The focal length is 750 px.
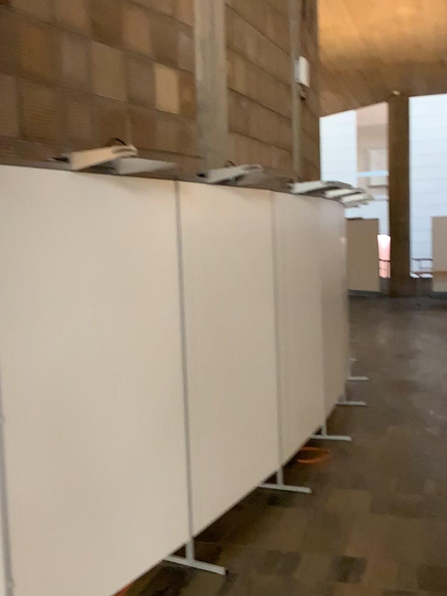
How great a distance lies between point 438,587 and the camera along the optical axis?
3.42m

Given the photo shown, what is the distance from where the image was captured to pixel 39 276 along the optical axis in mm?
2821

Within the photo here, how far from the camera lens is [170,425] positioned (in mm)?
3660

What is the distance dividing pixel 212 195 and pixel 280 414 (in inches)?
66.4

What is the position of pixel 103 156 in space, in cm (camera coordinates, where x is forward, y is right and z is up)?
(306, -49, 58)

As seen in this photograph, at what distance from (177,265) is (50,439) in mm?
1164

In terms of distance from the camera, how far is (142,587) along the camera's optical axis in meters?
3.45

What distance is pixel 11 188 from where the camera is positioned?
2703 millimetres

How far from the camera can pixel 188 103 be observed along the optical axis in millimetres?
4258

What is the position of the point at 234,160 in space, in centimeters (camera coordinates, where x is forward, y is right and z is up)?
(479, 7, 88)

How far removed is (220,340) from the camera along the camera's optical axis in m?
4.14

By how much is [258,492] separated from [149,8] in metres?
2.91

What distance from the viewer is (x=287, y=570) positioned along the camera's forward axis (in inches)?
145

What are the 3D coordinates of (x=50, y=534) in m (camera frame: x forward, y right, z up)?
(2.89, -0.67, -0.91)

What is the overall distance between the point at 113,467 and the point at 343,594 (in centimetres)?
120

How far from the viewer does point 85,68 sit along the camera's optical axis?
11.3 ft
